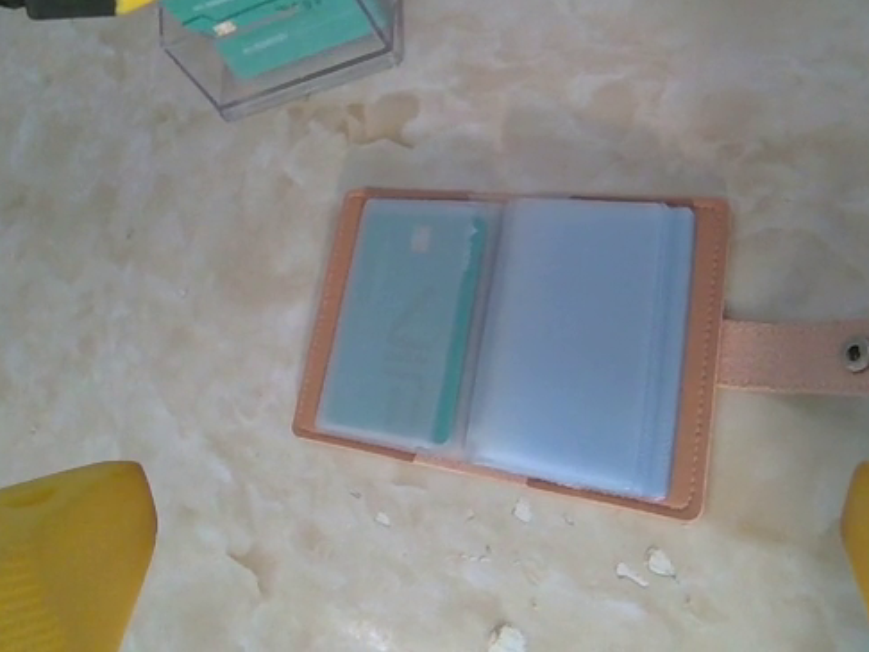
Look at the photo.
approx. length of the teal credit card at (397, 363) ... 3.7 in.
the teal credit card at (397, 363) distance from viewpoint ... 10.5 in.
line length the card holder at (540, 342) to the teal credit card at (397, 363) ... 2.3 in.
